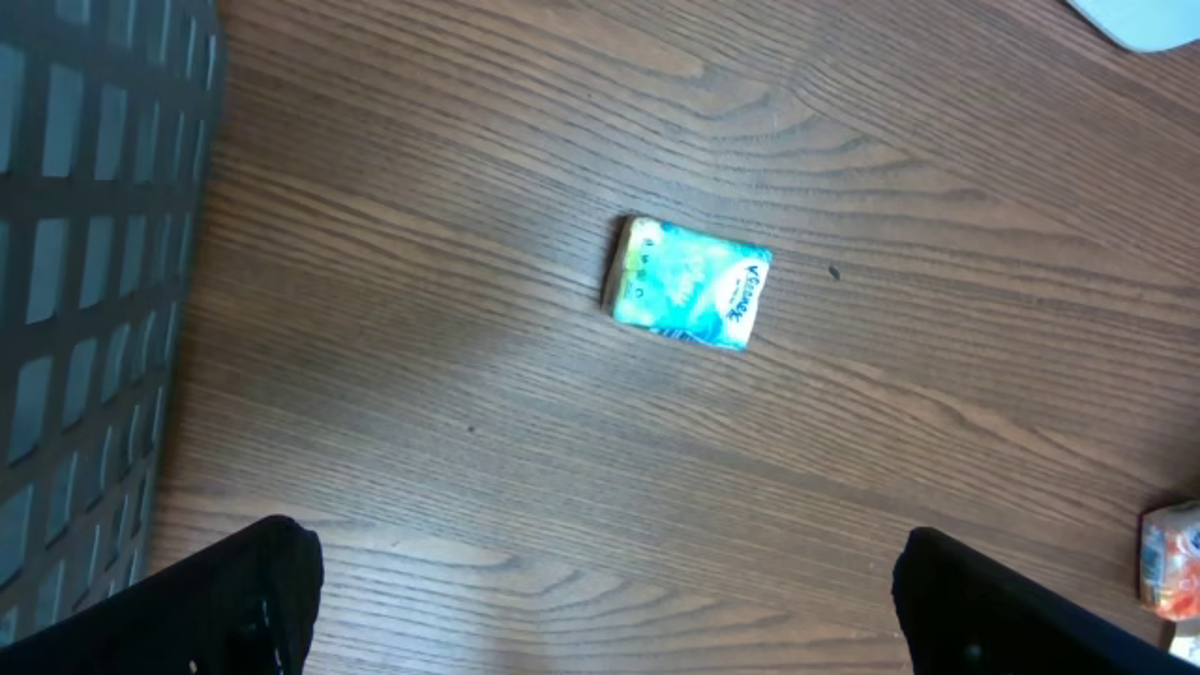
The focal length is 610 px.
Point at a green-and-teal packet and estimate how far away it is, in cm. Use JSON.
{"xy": [685, 274], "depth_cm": 29.8}
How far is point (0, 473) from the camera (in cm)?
14.5
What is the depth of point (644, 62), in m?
0.304
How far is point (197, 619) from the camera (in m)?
0.071
